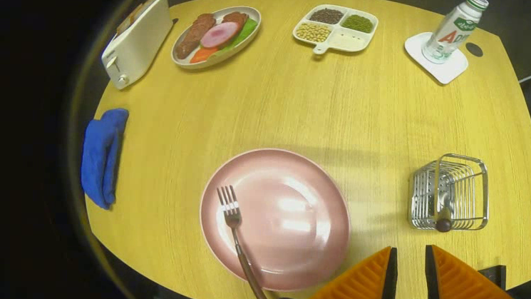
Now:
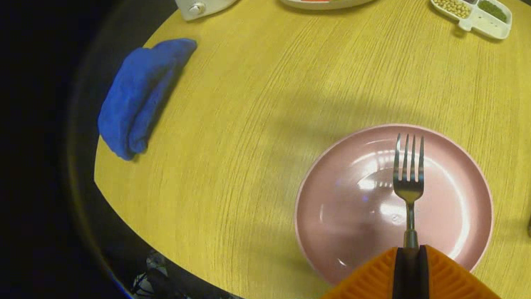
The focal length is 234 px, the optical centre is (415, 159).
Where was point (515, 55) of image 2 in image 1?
[378, 61]
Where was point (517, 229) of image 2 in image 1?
[395, 223]
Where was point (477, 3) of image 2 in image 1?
[341, 20]
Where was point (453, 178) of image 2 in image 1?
[308, 189]
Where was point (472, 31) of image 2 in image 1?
[330, 51]
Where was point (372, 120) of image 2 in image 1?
[244, 152]
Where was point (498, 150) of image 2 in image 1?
[357, 154]
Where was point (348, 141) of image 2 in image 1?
[223, 172]
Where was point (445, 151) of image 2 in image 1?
[297, 165]
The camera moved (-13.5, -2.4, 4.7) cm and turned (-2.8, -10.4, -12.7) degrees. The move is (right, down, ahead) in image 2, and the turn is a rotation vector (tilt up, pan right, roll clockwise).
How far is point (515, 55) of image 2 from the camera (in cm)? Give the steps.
In image 1: (378, 61)
Lens distortion: too large to triangulate
Depth: about 37.5 cm
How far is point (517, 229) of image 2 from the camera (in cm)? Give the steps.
In image 1: (395, 223)
Lens distortion: too large to triangulate
Depth: about 30.0 cm
